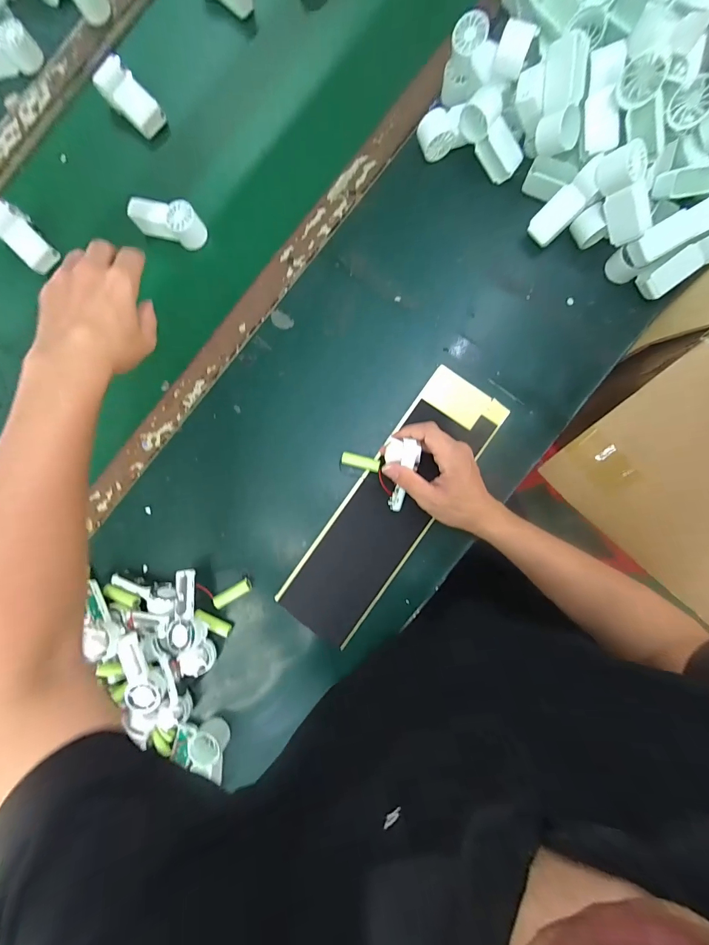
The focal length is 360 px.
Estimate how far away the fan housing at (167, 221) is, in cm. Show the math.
Edge pixels: (127, 205), (208, 233)
Real span ≈ 11.5 cm
Apparent span = √((208 - 127)² + (233 - 205)²) = 86 px
Distance = focal length × real span / apparent span = 360 × 11.5 / 86 = 48.1 cm
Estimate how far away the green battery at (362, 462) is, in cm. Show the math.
Edge pixels: (340, 458), (380, 466)
Real span ≈ 5.2 cm
Apparent span = √((380 - 340)² + (466 - 458)²) = 41 px
Distance = focal length × real span / apparent span = 360 × 5.2 / 41 = 45.7 cm
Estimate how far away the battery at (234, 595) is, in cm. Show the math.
Edge pixels: (213, 605), (251, 582)
Real span ≈ 5.8 cm
Apparent span = √((251 - 213)² + (605 - 582)²) = 44 px
Distance = focal length × real span / apparent span = 360 × 5.8 / 44 = 47.5 cm
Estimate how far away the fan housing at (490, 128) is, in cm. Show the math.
Edge pixels: (478, 89), (504, 183)
Real span ≈ 12.1 cm
Apparent span = √((504 - 478)² + (183 - 89)²) = 98 px
Distance = focal length × real span / apparent span = 360 × 12.1 / 98 = 44.4 cm
